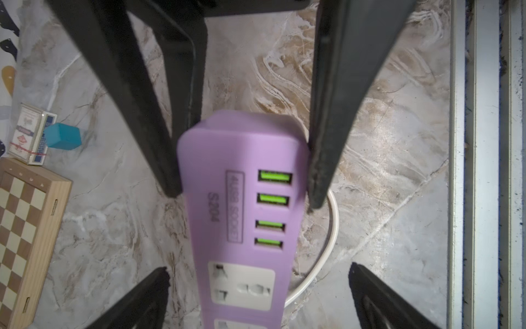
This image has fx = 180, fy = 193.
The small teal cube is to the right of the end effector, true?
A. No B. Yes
A
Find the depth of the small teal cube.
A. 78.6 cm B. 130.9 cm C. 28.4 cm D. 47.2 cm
C
